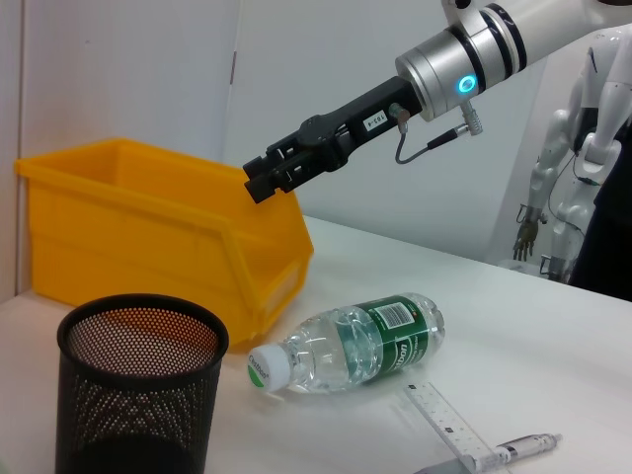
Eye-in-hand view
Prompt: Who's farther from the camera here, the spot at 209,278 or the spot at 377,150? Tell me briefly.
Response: The spot at 377,150 lies farther out.

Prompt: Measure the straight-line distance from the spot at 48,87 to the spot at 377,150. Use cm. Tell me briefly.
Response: About 44.6 cm, straight-line.

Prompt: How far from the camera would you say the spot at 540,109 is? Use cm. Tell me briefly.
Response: 232.5 cm, roughly.

